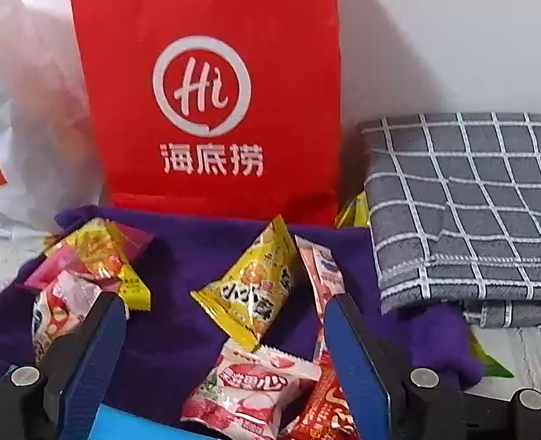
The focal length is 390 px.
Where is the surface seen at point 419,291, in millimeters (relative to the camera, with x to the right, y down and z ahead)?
(99, 47, 243)

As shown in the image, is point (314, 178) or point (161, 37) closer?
point (161, 37)

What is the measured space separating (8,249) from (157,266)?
19.3 centimetres

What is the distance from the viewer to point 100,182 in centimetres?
39.2

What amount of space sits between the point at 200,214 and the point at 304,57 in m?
0.17

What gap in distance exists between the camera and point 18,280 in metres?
0.27

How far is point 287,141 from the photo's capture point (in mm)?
313

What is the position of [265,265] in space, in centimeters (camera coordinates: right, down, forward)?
(-0.3, 3.1, 26.7)

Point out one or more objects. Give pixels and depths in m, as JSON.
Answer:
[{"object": "folded grey checked cloth", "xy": [503, 199], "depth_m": 0.314}, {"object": "yellow triangular packet", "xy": [249, 282], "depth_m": 0.263}, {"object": "red packet", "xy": [329, 414], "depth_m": 0.192}, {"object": "pink-white packet", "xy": [249, 393], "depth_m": 0.205}, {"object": "red paper bag", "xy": [210, 84], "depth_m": 0.294}]

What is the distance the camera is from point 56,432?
55 mm

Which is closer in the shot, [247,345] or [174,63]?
[247,345]

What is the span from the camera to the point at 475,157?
1.162 feet

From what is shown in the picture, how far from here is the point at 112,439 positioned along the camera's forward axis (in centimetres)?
14.3

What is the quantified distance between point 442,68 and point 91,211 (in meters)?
0.40

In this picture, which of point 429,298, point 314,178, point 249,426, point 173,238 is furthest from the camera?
point 173,238

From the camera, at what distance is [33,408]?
59 millimetres

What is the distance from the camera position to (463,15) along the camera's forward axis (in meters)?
0.33

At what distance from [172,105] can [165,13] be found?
7.8 centimetres
